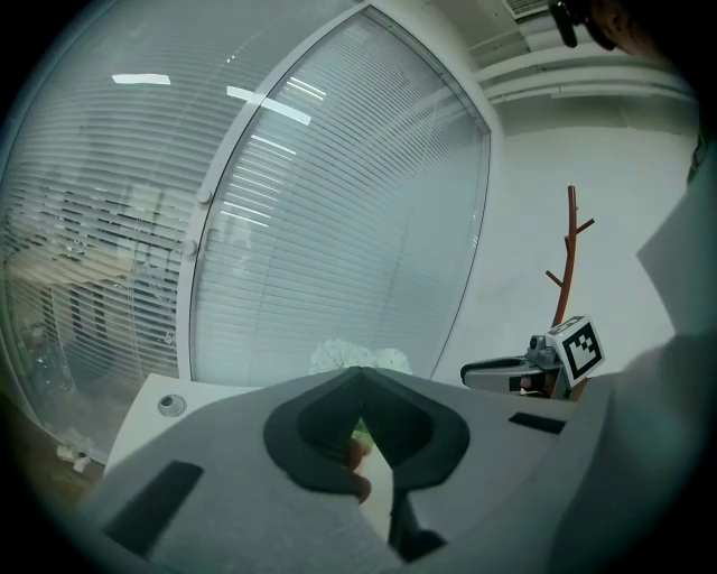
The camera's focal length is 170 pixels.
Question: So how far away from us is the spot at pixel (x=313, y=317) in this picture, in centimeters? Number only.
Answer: 45.5

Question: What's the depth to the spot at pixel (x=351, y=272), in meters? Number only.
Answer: 0.483

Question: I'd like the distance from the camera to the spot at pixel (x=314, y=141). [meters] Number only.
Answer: 0.342

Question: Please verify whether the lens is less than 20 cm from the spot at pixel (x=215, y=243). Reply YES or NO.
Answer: NO

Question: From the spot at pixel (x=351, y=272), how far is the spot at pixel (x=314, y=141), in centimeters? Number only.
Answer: 36.6

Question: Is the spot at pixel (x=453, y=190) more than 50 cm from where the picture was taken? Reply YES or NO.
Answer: YES

